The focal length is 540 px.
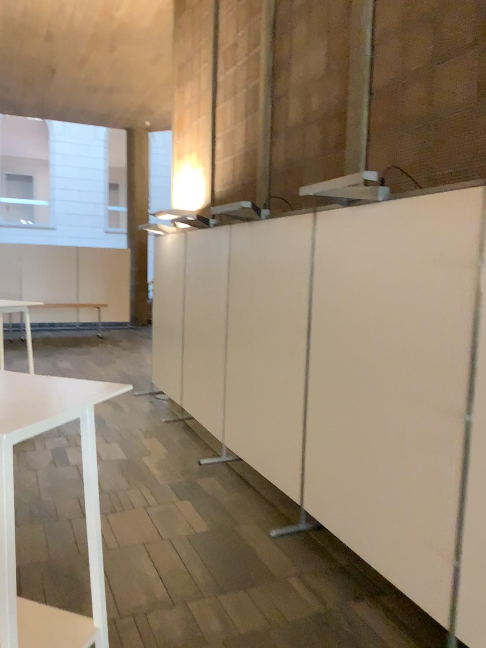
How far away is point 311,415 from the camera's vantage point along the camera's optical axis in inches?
125

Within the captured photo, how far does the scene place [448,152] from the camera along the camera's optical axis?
2506 millimetres

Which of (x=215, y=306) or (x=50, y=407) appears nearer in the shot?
(x=50, y=407)

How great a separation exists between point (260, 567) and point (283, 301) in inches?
62.0

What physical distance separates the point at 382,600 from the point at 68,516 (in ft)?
6.33

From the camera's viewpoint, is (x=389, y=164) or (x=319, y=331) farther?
(x=319, y=331)

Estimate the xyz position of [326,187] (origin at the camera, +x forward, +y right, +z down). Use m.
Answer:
(2.44, 0.38, -0.59)

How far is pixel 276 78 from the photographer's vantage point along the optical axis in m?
4.05

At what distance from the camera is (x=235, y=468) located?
4.28 meters

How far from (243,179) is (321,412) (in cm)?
234

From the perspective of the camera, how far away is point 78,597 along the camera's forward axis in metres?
2.52

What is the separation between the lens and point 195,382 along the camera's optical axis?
4930mm

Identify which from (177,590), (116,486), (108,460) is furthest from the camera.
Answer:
(108,460)

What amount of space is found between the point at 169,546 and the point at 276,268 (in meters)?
1.83

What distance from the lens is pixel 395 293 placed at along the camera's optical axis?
98.1 inches

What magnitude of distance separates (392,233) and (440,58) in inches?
34.1

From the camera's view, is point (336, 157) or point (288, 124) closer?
point (336, 157)

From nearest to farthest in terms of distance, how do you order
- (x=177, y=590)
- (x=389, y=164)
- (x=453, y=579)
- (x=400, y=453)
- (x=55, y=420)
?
1. (x=55, y=420)
2. (x=453, y=579)
3. (x=400, y=453)
4. (x=177, y=590)
5. (x=389, y=164)

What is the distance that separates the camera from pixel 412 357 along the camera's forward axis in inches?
93.7

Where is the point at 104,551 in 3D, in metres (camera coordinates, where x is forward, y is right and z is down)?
(2.97, -0.76, 1.30)

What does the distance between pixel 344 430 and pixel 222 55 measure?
148 inches

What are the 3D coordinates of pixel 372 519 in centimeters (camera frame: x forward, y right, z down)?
(266, 64, 100)

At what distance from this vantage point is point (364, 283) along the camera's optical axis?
8.89ft
